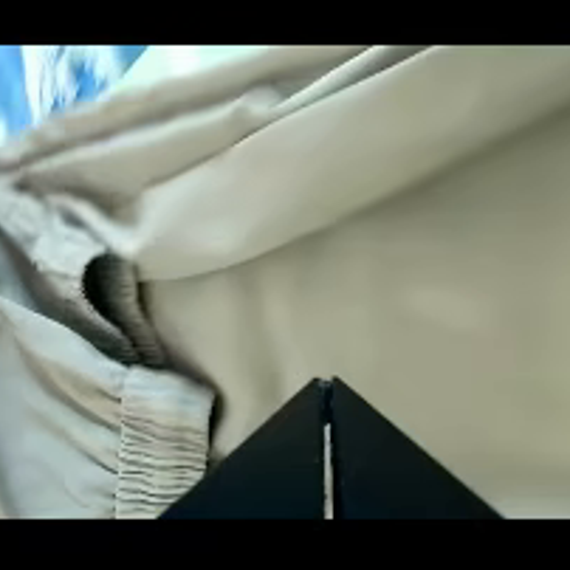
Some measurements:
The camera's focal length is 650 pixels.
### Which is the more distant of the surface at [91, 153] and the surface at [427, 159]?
The surface at [91, 153]

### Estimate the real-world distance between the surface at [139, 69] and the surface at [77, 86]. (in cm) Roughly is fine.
Approximately 5cm

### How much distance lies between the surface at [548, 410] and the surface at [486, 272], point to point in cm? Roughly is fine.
Approximately 6cm

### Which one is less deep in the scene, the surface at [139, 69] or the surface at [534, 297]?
The surface at [534, 297]

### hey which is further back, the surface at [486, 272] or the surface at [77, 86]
The surface at [77, 86]

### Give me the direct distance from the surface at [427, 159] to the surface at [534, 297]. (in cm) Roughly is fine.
Approximately 6cm

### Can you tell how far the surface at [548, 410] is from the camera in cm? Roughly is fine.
Approximately 25cm

